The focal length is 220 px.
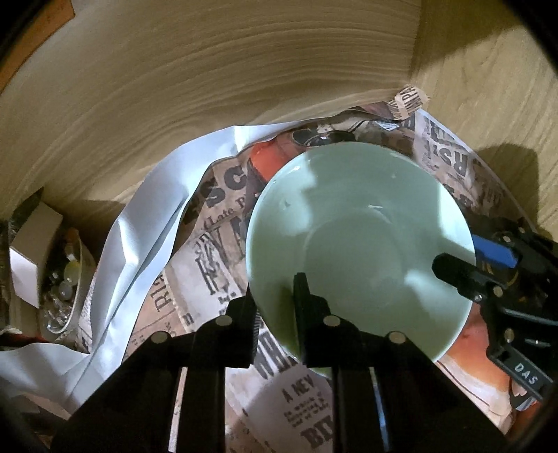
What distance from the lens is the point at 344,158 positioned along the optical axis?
0.137 m

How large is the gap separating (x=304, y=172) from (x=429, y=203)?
0.312 feet

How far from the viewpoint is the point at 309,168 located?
0.133 meters

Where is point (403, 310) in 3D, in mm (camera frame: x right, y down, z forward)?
(88, 61, 125)

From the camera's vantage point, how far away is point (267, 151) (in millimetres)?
207

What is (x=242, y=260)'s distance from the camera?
0.516ft

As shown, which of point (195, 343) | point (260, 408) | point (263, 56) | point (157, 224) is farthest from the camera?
point (157, 224)

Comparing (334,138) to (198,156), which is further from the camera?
(334,138)

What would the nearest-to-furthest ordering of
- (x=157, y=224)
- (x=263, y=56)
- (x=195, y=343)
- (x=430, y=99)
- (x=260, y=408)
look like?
(x=195, y=343) → (x=260, y=408) → (x=263, y=56) → (x=157, y=224) → (x=430, y=99)

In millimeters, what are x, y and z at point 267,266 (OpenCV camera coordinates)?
(-6, 22, 113)

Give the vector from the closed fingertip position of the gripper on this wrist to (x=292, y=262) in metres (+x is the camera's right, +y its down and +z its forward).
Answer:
(0.009, -0.010, 0.009)

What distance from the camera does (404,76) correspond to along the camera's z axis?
189 mm

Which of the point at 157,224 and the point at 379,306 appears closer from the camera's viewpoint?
the point at 379,306

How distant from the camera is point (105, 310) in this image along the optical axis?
12.5cm

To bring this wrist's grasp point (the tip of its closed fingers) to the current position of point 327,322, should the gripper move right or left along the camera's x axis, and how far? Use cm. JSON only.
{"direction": "right", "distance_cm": 1.9}

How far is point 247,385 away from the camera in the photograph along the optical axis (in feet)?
0.373

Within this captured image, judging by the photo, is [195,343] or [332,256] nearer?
[195,343]

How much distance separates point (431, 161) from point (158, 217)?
284mm

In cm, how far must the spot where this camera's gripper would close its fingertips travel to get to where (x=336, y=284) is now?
4.1

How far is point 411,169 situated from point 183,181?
18.8 cm

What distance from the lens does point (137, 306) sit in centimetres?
13.9

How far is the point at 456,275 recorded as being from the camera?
8.9 cm

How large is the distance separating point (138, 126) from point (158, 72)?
0.152 ft

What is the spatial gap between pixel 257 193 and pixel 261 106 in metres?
0.081

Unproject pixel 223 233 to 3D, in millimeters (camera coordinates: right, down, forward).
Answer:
(-45, 7, 169)

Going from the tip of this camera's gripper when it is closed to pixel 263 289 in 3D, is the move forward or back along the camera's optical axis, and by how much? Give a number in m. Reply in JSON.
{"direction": "back", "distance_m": 0.029}

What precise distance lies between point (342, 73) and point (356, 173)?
0.392 ft
